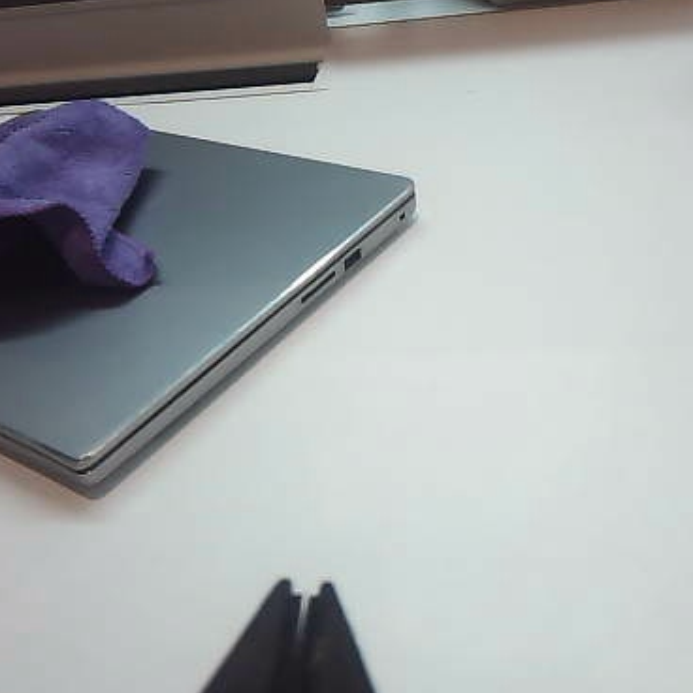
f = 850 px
Give the lateral move that would center the gripper on the closed laptop at (208, 307). Give it in mm.
Answer: It's 73 millimeters to the left.
Robot, how far forward along the tool axis is the closed laptop at (208, 307) from your fingertips (mm)?
Answer: Around 243 millimeters forward.
